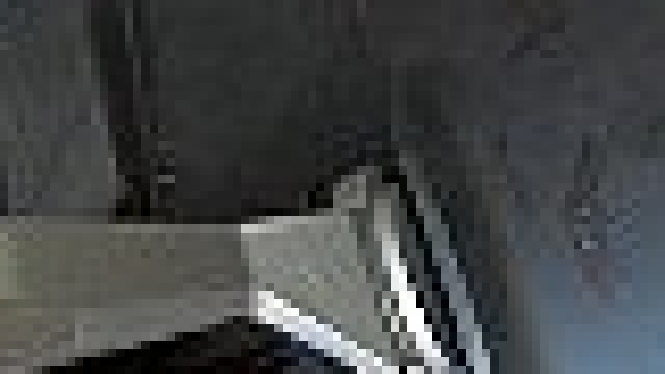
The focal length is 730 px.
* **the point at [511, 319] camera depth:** 38.3 cm.
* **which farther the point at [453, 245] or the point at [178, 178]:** The point at [178, 178].
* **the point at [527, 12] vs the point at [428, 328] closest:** The point at [428, 328].
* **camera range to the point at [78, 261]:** 18.0 cm.
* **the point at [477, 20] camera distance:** 42.1 cm.
